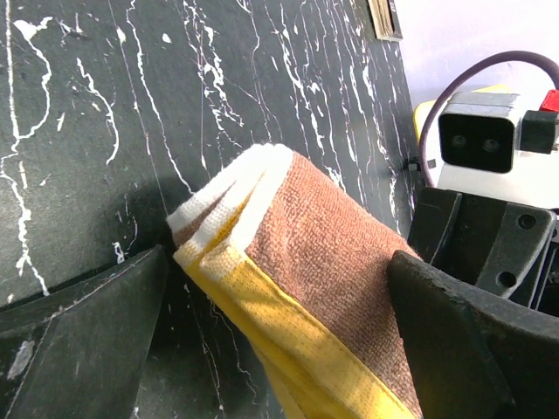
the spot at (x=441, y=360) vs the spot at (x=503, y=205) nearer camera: the spot at (x=441, y=360)
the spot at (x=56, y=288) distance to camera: 0.122 metres
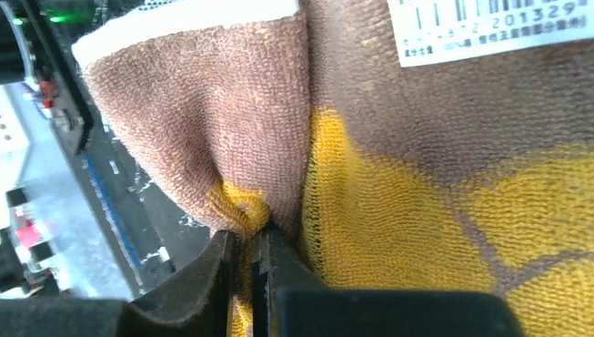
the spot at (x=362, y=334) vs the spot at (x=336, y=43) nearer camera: the spot at (x=362, y=334)
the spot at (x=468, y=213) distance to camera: 0.092 metres
